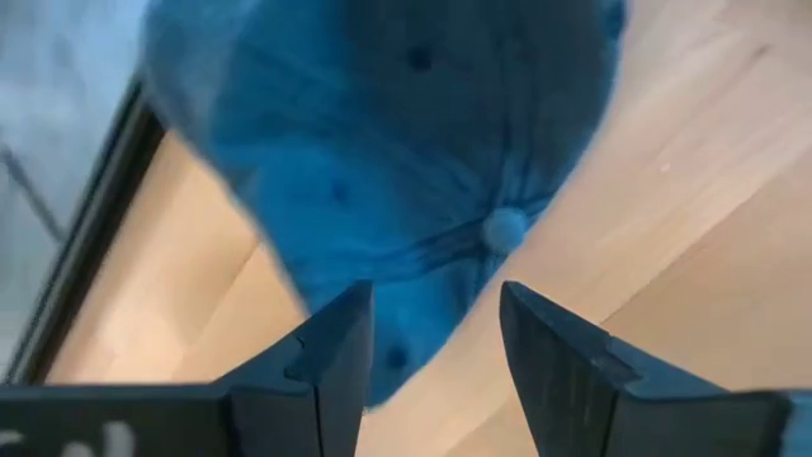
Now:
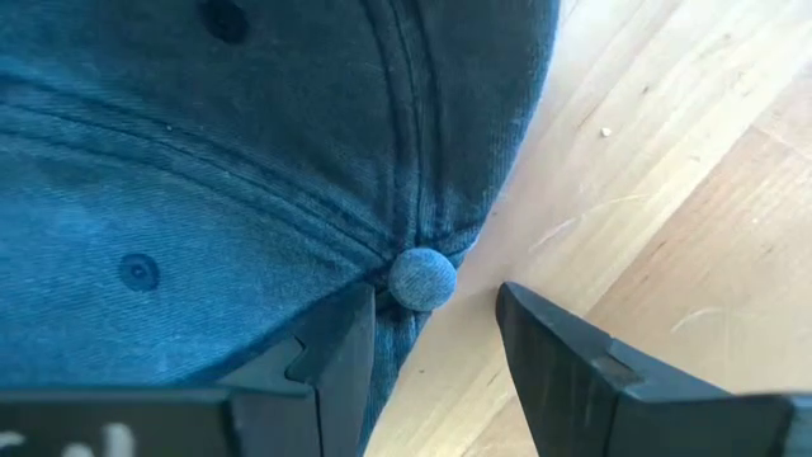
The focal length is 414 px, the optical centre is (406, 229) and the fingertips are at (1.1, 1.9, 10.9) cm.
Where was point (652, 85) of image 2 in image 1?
[703, 142]
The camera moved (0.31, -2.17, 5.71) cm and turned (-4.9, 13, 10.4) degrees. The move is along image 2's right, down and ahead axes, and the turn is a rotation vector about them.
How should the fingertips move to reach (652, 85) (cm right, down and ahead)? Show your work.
Match in image 1: (703, 142)
Lens distortion: small
With the camera's turn undone = (703, 142) rotated by (4.9, -13, -10.4) degrees = (564, 77)
Disparity in x = 564 - 652 = -88 px
Pixels from centre = 564 - 406 = 158 px
Depth = (focal length * move right - pixels from centre * move ahead) / disparity = (414 * 0.31 - 158 * 5.71) / (-88) = (128.34 - 902.18) / (-88) = -773.84 / (-88) = 8.8 cm
Right of the camera = (x - centre x) * depth / focal length = (652 - 406) * 8.8 / 414 = 5.2 cm
Down from the camera = (y - centre y) * depth / focal length = (85 - 229) * 8.8 / 414 = -3.1 cm
Offset = (right, down, depth) - fingertips = (5.2, -3.1, 8.8) - (1.1, 1.9, 10.9) = (4.1, -5.0, -2.1) cm
Between the fingers? no
